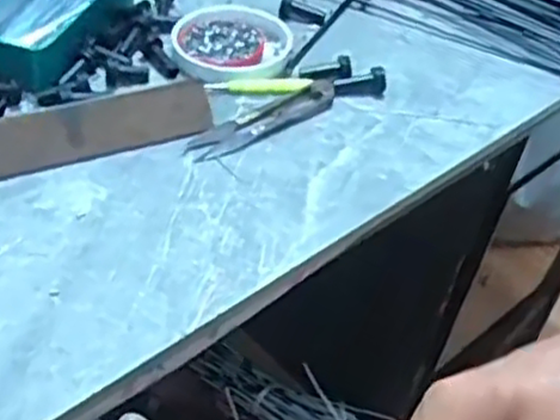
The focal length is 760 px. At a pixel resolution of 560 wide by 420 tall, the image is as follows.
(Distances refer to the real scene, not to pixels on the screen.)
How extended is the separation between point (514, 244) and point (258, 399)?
688 mm

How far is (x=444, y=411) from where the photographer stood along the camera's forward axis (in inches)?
9.92

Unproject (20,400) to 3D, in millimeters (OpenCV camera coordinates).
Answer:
(-125, 92, 356)

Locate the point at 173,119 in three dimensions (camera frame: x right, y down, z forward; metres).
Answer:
(-0.072, -0.061, 0.518)

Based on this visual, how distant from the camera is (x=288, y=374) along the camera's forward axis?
4.018 ft

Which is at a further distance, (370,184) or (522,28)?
(522,28)

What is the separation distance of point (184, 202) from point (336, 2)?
29.2cm

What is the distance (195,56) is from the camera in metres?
0.576

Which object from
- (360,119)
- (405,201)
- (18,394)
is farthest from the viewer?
(360,119)

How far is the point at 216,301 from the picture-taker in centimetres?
41.3

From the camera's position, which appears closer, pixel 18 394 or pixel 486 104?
pixel 18 394

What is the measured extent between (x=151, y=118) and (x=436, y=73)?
230mm

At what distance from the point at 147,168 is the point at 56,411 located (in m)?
0.185

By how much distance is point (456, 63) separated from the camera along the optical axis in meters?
0.615

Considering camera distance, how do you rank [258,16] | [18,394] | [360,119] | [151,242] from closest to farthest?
[18,394]
[151,242]
[360,119]
[258,16]

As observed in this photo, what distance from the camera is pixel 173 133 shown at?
516 millimetres

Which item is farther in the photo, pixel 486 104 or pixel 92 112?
pixel 486 104

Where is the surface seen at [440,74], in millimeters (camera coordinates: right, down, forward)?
(123, -104, 603)

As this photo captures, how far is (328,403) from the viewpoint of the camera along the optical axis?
3.793ft

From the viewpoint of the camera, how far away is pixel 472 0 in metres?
0.679

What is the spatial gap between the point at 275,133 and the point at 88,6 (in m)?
0.194

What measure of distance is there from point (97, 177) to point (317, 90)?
177mm

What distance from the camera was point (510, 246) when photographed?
1614 mm
